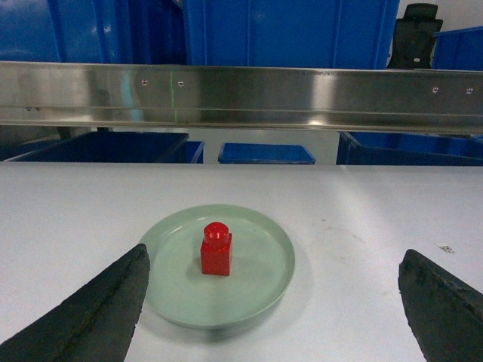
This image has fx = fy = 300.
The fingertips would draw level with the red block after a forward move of 6 inches.
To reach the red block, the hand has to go left.
